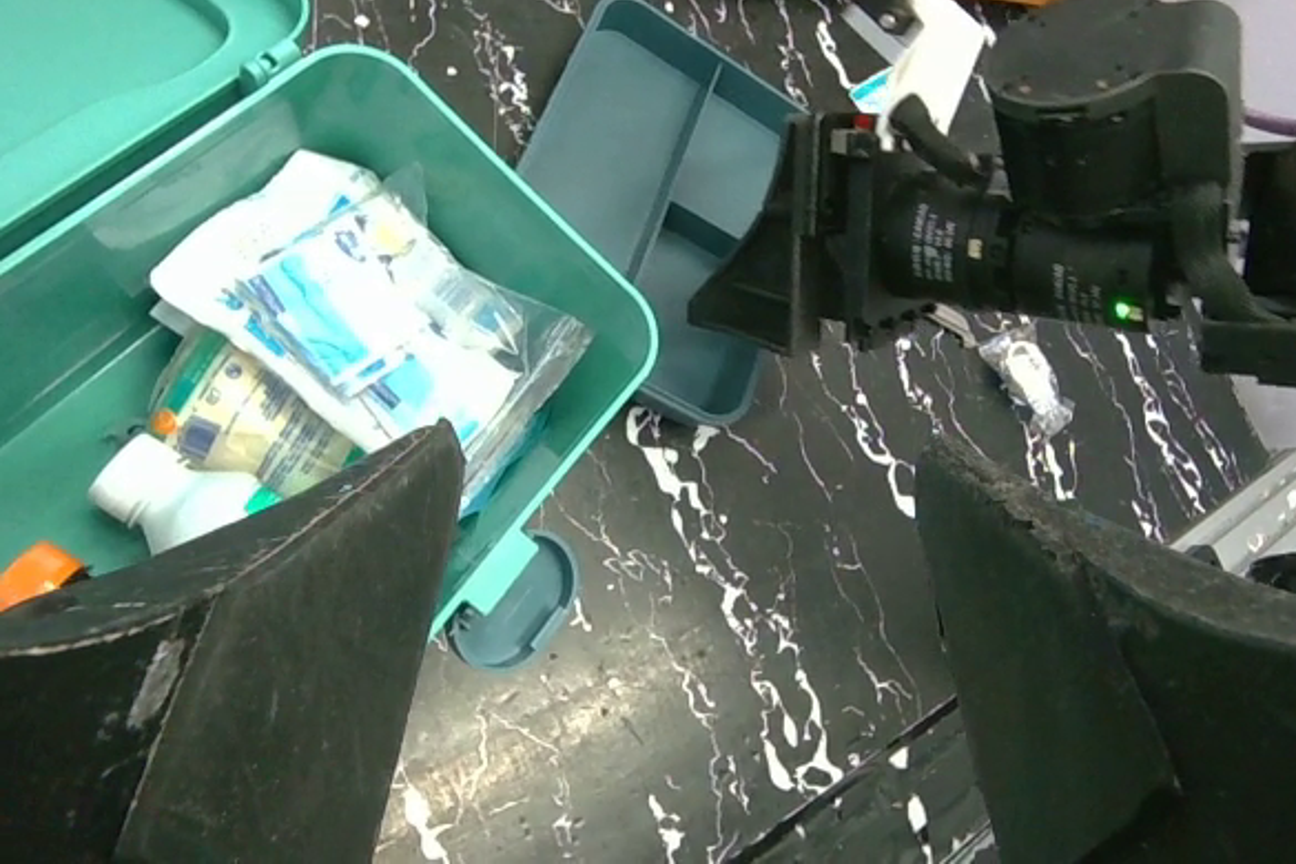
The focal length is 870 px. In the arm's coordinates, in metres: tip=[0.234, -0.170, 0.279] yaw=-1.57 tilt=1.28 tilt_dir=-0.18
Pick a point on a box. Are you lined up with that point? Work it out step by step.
Box: at (165, 89)
Spot straight below the gripper: (377, 571)
Offset right in the image ~ -0.104 m
Offset up in the image ~ 0.134 m
Image right, in the arm's axes = (cos(yaw), sin(yaw)) = (cos(-1.57), sin(-1.57)) = (0.001, -1.000)
Image up, in the arm's axes = (-sin(yaw), cos(yaw)) = (1.000, 0.001)
Move = offset right * image right + offset up * image up = -0.104 * (0.001, -1.000) + 0.134 * (1.000, 0.001) = (0.134, 0.104) m
Target = tip + move = (0.234, -0.170) + (0.134, 0.104) = (0.368, -0.066) m
Distance to move = sqrt(0.134**2 + 0.104**2) = 0.170 m
Lined up (within 0.02 m)? 0.170 >= 0.02, so no
